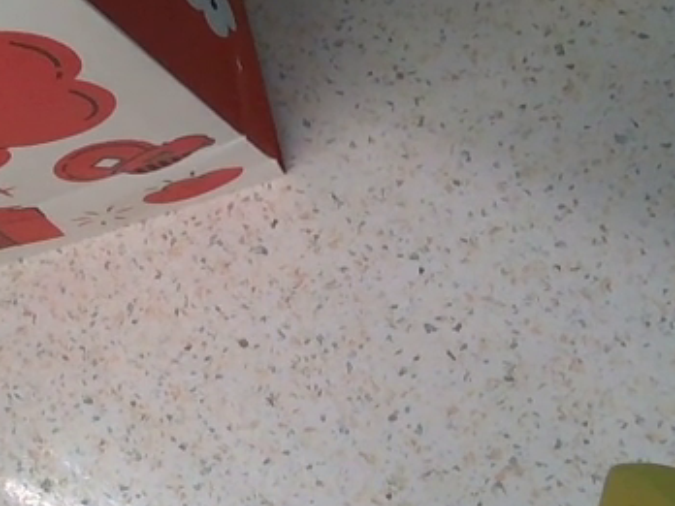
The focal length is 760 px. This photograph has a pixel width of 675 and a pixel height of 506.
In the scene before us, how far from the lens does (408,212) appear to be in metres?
0.29

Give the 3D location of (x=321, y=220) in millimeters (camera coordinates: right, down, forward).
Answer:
(-7, -13, 296)

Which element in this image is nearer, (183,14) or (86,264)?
(183,14)

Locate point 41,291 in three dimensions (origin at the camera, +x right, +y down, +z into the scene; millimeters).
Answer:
(-127, 17, 315)

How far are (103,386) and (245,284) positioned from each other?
7.3cm

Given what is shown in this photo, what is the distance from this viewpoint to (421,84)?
29.7 cm

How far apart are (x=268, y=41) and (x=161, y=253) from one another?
9.9 centimetres

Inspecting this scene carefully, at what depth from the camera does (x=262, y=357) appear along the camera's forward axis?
0.29 metres

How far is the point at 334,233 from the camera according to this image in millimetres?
295

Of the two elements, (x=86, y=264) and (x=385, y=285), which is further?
(x=86, y=264)

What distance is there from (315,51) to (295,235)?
76 mm

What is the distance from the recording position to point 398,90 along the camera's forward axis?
0.979 ft

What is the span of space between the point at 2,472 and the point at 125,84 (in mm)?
192

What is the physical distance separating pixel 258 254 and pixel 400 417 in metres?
0.08

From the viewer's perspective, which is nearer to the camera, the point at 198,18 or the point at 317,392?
the point at 198,18

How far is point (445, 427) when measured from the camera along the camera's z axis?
0.905 ft

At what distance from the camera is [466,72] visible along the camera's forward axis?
0.29 meters

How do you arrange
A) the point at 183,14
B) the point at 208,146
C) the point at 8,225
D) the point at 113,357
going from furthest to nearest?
the point at 113,357 > the point at 8,225 > the point at 208,146 > the point at 183,14

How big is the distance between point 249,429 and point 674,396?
0.15 metres

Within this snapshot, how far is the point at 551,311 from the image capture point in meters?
0.28

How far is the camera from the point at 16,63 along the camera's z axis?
172 mm

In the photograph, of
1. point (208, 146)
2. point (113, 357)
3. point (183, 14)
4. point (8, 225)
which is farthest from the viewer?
point (113, 357)

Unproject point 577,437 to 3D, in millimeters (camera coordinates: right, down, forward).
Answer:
(79, 62, 268)
